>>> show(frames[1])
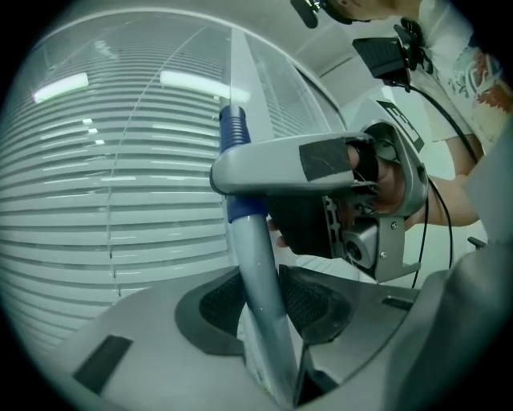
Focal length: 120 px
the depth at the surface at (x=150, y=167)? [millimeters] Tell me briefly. Roughly 130 mm from the viewpoint.
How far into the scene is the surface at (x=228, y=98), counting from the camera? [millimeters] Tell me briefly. Around 205 mm.
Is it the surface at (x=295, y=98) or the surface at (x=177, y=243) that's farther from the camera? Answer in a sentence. It's the surface at (x=295, y=98).
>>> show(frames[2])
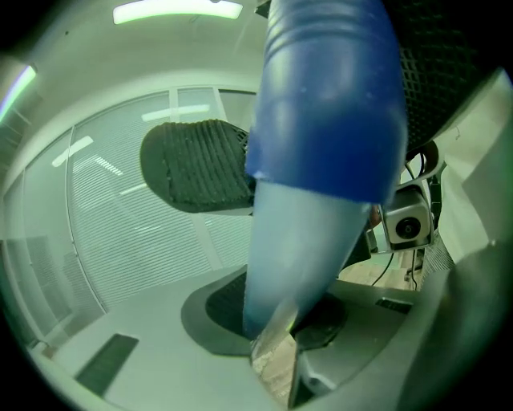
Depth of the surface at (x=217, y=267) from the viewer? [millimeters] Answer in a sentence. I'd say 927 mm.
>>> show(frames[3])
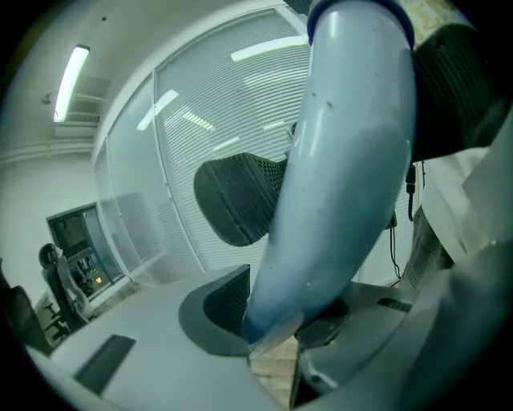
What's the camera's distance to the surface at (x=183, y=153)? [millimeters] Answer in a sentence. It's about 707 mm away.
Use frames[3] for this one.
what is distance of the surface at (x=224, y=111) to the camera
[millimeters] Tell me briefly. Approximately 595 mm.
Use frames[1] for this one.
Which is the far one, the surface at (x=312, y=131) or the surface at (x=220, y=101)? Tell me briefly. The surface at (x=312, y=131).
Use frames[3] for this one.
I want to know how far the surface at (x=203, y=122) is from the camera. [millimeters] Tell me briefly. Roughly 632 mm.
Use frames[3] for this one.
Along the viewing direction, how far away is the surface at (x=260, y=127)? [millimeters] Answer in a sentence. It's 588 mm away.
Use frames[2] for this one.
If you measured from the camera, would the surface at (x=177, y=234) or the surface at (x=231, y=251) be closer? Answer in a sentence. The surface at (x=177, y=234) is closer.
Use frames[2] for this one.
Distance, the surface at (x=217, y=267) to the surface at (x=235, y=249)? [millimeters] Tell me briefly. Looks like 208 mm.
